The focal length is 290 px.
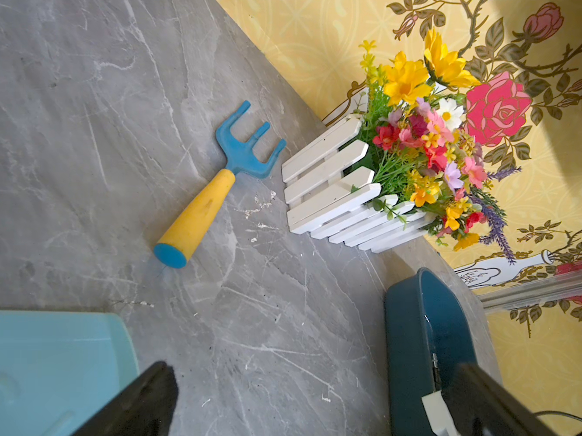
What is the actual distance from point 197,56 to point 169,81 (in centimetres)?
6.7

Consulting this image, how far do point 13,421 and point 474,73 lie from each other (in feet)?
1.976

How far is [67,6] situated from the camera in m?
0.251

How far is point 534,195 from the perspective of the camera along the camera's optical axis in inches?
22.89

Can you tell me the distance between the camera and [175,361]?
0.691ft

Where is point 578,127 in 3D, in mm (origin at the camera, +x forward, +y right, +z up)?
(472, 498, 147)

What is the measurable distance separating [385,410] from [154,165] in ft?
1.166

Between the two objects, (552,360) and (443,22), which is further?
(552,360)

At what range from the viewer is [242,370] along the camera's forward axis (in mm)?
241

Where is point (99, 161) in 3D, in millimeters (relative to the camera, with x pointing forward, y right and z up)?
(224, -140, 39)

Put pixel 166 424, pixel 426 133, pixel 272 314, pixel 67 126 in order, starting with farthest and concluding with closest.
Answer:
1. pixel 272 314
2. pixel 426 133
3. pixel 67 126
4. pixel 166 424

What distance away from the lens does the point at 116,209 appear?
22.1cm

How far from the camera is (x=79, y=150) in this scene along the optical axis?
0.715 feet

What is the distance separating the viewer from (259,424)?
23.4 centimetres

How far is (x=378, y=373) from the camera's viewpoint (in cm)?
36.2

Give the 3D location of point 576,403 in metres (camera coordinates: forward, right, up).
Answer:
(0.622, 0.644, -0.391)

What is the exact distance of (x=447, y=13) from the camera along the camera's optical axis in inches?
15.72

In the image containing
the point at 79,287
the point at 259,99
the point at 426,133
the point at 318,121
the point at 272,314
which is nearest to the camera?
the point at 79,287

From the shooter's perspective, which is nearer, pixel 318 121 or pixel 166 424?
pixel 166 424

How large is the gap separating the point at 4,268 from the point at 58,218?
0.036m

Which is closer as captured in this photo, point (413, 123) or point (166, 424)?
point (166, 424)

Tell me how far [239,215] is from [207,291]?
0.269 feet

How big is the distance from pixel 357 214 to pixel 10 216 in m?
0.275
